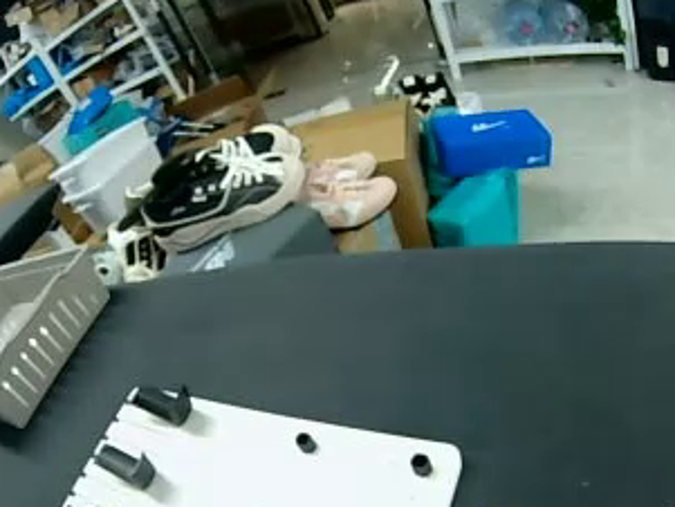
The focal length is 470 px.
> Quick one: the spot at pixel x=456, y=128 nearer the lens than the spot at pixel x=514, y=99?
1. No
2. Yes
2. Yes
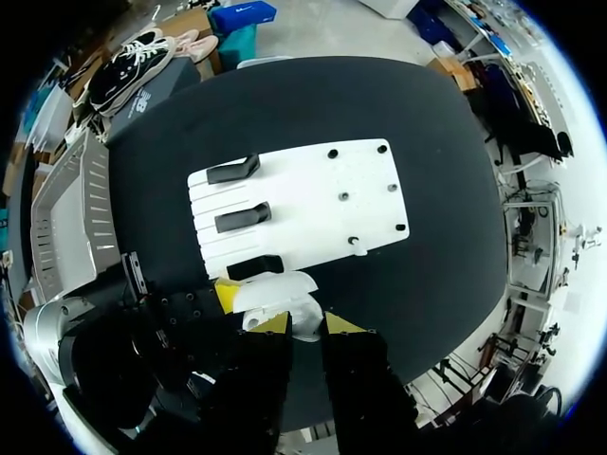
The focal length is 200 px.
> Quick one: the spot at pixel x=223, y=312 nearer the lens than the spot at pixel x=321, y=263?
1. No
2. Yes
2. Yes
